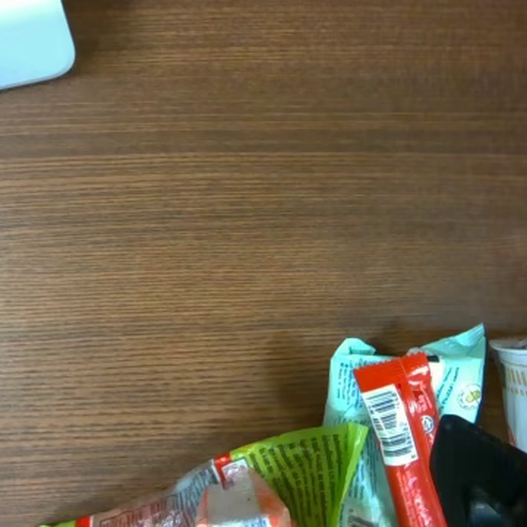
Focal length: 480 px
the red-and-white packet near (394, 381) left/right of gripper:
right
the pale green packet near (460, 350) left/right of gripper:
right
the red-and-white packet near (394, 381) depth value:
20.7 cm
